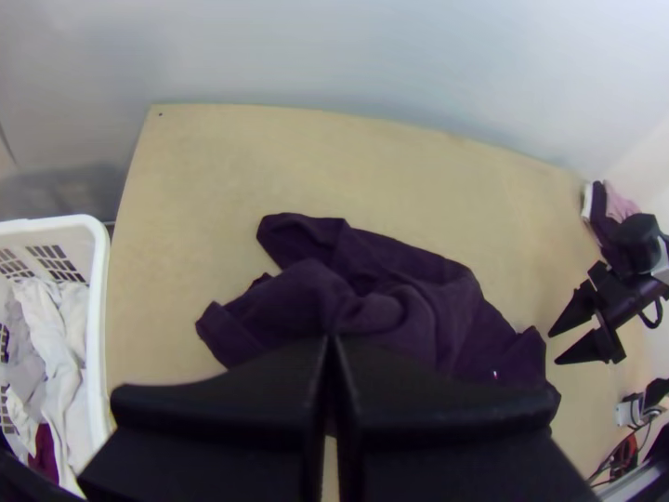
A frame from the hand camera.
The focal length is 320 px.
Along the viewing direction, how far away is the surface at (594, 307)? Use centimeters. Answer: That's 35.3 centimeters.
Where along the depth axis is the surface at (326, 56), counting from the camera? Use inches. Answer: Depth: 18.3 inches.
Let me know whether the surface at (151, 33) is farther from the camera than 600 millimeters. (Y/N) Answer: N.
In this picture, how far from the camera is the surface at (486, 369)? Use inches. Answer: Looks like 15.1 inches.
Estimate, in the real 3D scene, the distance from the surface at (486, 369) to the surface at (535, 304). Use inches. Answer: Roughly 7.5 inches in a straight line.
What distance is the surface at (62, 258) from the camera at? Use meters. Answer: Around 0.359 meters.
